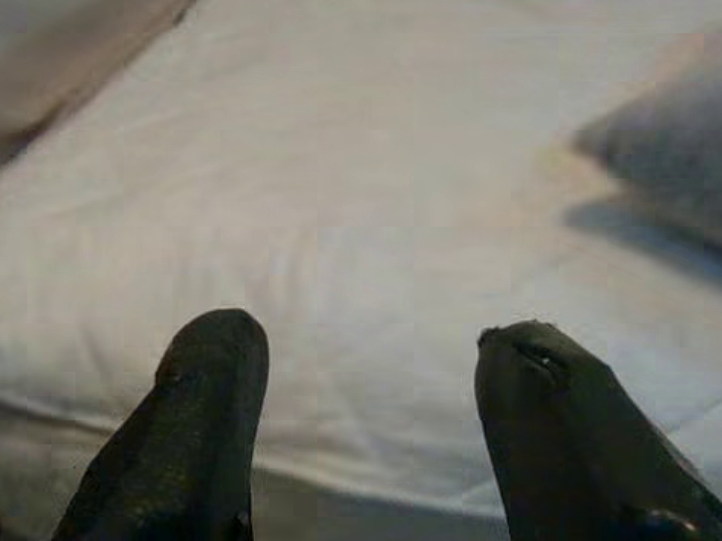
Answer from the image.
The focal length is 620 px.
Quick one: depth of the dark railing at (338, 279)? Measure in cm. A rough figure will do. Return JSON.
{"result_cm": null}
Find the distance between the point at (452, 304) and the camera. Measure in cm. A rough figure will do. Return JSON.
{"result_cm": 38}
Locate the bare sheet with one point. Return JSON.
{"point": [363, 343]}
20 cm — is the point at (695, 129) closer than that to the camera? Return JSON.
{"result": false}
